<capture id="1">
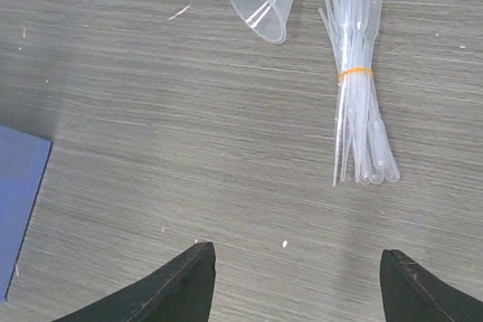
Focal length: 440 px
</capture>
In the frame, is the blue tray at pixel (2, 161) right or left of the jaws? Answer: left
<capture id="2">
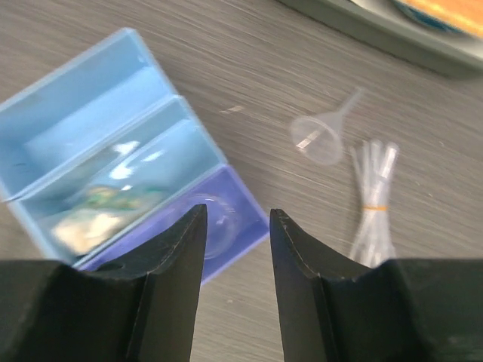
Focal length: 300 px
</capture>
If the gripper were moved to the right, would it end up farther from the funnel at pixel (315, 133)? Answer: nope
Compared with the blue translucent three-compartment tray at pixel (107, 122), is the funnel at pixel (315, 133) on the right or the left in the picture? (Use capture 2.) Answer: right
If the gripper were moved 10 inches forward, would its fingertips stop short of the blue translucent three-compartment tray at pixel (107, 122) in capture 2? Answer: nope
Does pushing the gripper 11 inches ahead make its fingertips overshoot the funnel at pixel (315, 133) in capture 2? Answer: yep
